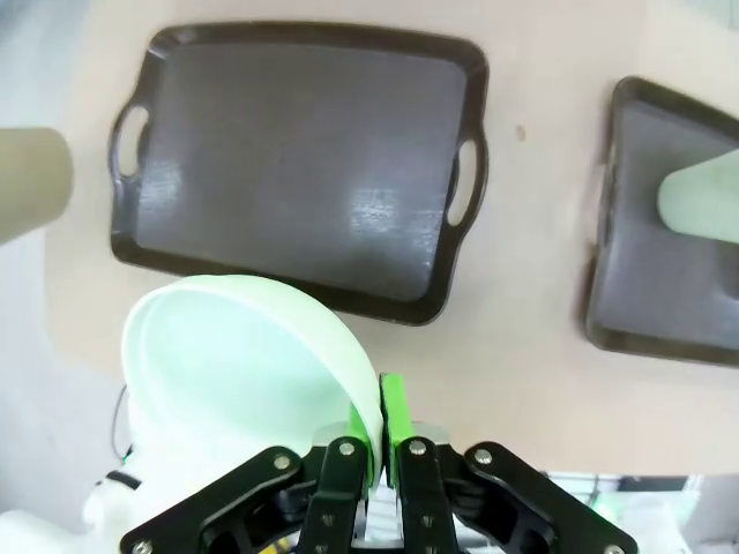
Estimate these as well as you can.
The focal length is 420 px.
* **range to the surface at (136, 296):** 47 cm.
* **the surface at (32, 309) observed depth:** 144 cm.
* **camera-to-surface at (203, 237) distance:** 44 cm.
